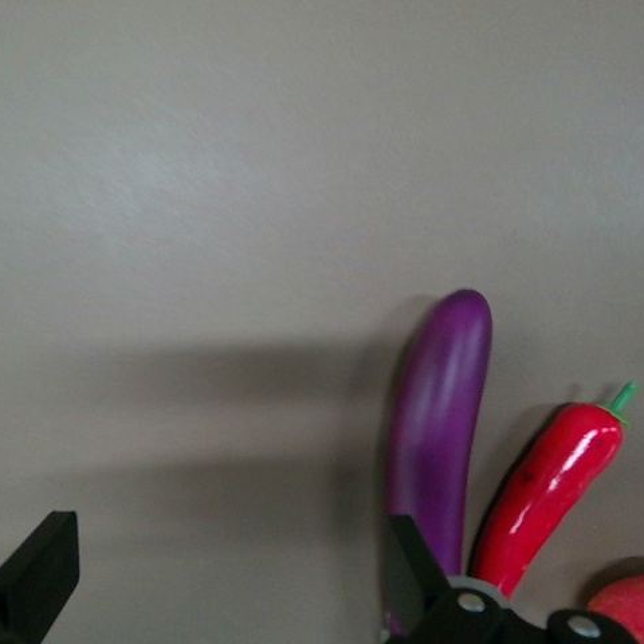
If the gripper swept sideways toward the glossy purple eggplant, which of its sides, left or right, would the gripper reach last, as seen from the camera?
=> right
Which vertical edge of the frame is not the closest one to the glossy purple eggplant, right or left?
=> left
